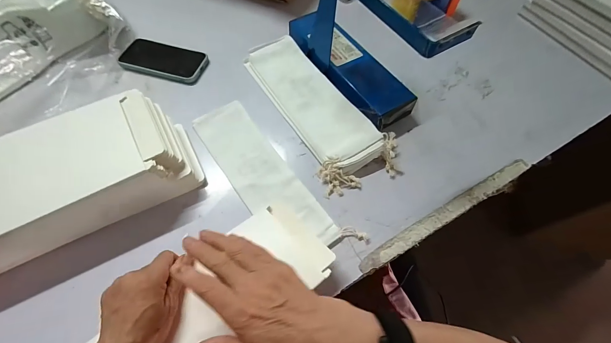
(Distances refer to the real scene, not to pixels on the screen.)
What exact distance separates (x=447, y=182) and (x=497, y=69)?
0.32 metres

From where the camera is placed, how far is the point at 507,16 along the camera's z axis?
66.4 cm

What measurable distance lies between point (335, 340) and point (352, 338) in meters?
0.01

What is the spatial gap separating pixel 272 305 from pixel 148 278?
0.14 m

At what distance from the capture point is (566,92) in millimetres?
527

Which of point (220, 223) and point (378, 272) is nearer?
point (220, 223)

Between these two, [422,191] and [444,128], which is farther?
[444,128]

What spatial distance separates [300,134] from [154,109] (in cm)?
22.3

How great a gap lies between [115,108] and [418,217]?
0.45 m

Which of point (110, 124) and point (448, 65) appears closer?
point (110, 124)

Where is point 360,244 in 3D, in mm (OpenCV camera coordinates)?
(76, 101, 390)

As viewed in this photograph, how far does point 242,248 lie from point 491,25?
2.450 feet

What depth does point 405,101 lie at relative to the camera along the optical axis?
467 mm

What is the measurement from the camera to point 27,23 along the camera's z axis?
1.634 ft

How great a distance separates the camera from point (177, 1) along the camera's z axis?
62.2cm

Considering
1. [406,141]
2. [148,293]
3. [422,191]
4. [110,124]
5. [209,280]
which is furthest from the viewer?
[406,141]

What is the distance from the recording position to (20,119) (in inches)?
18.91

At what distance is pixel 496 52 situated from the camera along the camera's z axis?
60.7cm

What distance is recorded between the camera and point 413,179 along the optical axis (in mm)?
442

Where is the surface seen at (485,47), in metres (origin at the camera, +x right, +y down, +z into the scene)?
(0.387, -0.267, 0.607)

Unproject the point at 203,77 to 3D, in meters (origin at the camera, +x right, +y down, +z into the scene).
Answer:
(-0.193, -0.179, 0.533)

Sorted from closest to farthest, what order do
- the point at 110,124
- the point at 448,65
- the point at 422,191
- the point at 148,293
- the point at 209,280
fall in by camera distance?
the point at 209,280 < the point at 148,293 < the point at 110,124 < the point at 422,191 < the point at 448,65

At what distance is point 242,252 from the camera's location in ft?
0.88
